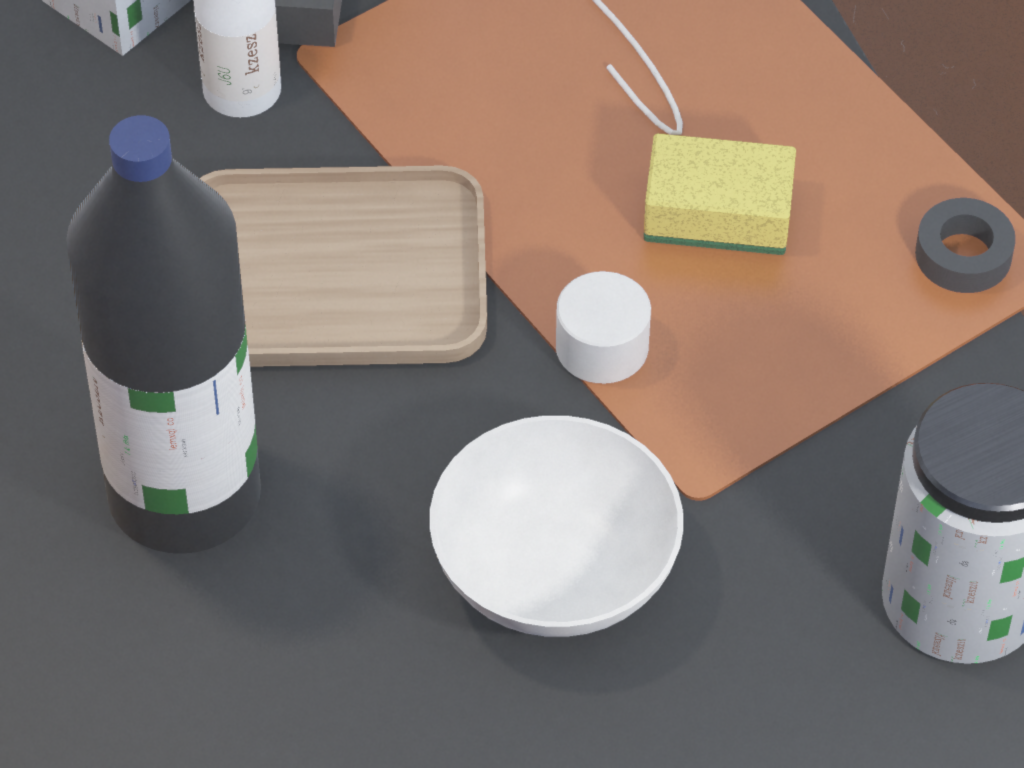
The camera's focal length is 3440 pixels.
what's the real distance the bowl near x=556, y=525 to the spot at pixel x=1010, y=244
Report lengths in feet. 1.1ft.
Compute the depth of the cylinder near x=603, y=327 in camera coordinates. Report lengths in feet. 6.5ft.
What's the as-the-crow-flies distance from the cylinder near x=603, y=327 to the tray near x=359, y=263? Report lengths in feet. 0.5ft.
